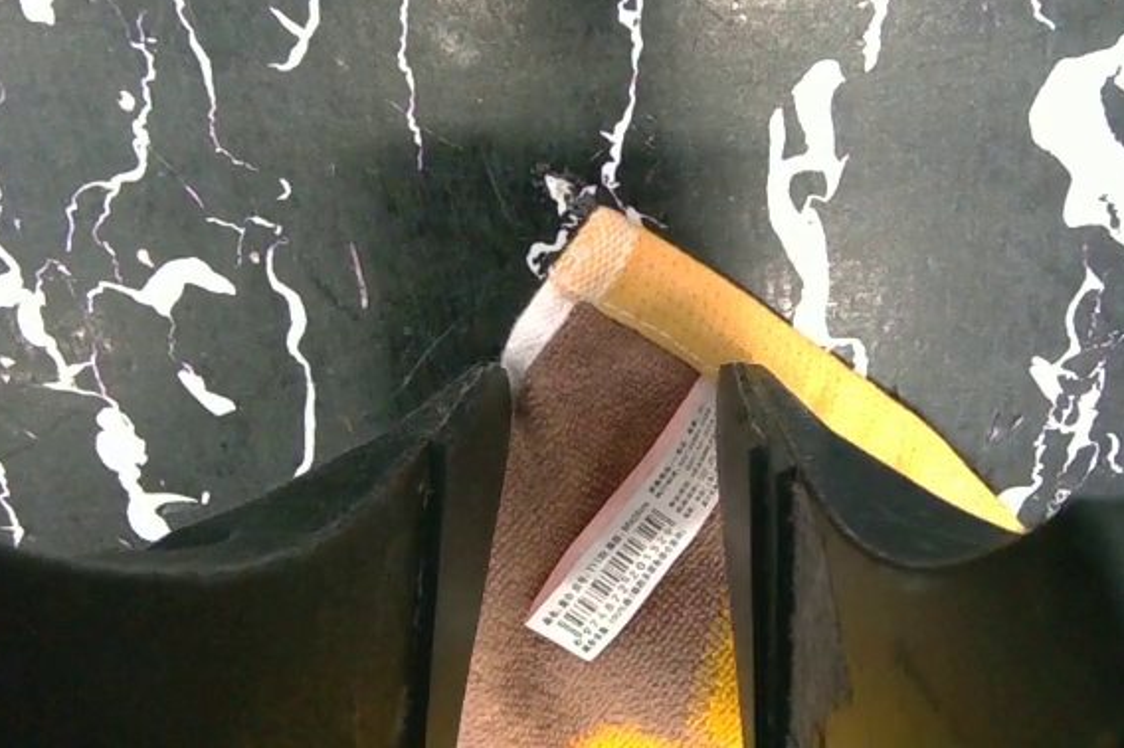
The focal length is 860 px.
the care label aperture needed (mm): 16
physical length of the care label (mm): 48
